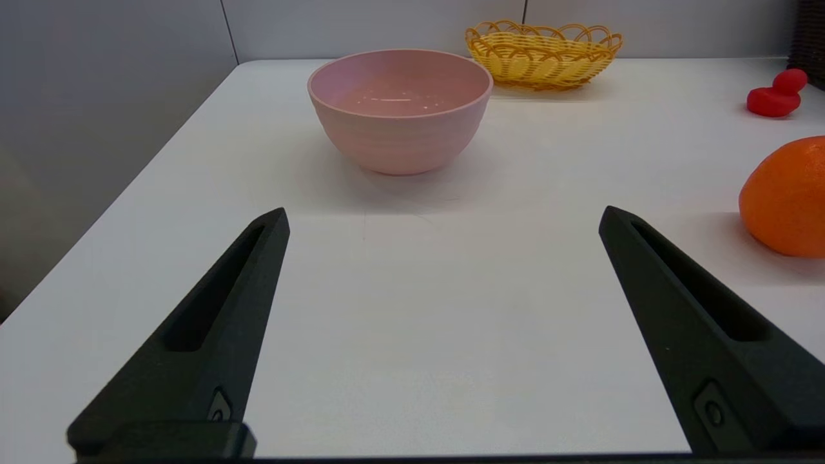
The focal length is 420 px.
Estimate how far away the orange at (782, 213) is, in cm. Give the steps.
True size ≈ 7.1 cm
Edges: (782, 146), (782, 253)
Size in pixels = 253 − 146 = 107 px
Distance from the camera = focal length × true size ÷ size in pixels = 420 × 7.1 ÷ 107 = 27.9 cm
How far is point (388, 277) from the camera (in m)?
0.273
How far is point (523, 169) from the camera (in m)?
0.371
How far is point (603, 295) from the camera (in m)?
0.259
